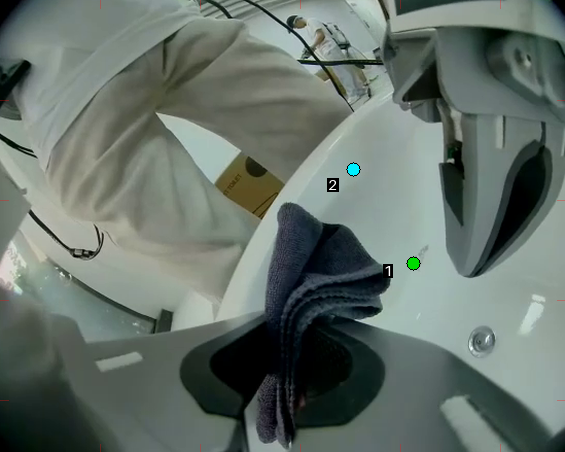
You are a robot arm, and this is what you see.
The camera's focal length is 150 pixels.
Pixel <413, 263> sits 17 cm from the camera.
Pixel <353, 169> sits 15 cm from the camera.
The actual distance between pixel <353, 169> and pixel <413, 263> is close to 16 cm.
